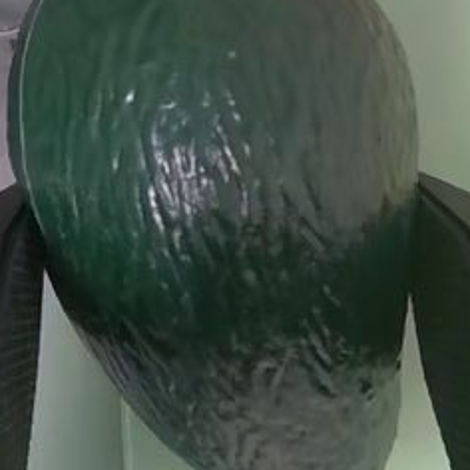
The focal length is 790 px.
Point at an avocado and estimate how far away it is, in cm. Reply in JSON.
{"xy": [214, 132], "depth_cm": 9.1}
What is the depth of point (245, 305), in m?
0.097
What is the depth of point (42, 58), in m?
0.098
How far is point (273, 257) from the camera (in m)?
0.095
